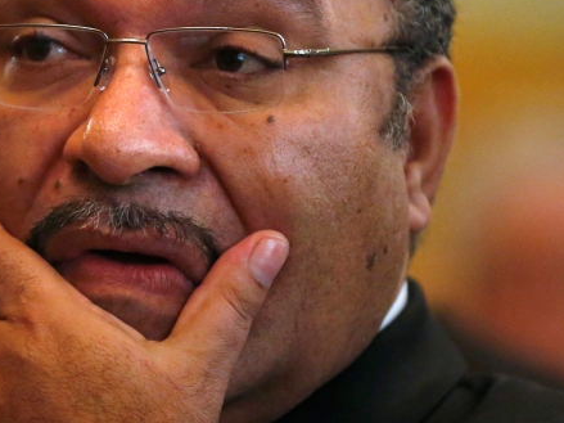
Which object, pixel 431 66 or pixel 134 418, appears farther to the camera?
pixel 431 66

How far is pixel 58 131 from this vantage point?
184cm

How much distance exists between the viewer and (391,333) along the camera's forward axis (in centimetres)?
205

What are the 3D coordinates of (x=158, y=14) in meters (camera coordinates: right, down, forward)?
(-0.20, -0.32, 1.82)

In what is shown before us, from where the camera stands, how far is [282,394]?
190 centimetres

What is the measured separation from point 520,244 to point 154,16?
339cm

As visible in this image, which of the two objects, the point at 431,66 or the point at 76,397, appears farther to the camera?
the point at 431,66

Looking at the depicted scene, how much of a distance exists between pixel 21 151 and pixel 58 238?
0.19 meters

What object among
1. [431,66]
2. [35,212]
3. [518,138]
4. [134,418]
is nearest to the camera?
[134,418]

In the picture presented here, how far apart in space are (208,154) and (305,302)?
0.92ft

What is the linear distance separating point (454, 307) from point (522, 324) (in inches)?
16.3

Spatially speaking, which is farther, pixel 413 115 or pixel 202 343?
pixel 413 115

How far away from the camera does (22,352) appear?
1.60m

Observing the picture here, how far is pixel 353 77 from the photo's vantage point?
75.8 inches

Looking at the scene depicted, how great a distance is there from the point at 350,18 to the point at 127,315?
2.07 ft

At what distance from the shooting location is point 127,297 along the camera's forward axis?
172 cm

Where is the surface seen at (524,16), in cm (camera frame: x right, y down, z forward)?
(121, -98, 581)

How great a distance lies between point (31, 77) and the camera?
194 centimetres

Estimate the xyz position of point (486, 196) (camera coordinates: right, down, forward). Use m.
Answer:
(0.95, -0.08, 5.44)

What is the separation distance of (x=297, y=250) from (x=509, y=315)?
10.0 feet

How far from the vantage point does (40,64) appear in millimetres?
1933

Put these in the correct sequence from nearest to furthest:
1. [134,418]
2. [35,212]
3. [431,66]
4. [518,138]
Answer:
[134,418]
[35,212]
[431,66]
[518,138]

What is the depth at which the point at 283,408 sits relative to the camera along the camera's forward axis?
75.9 inches
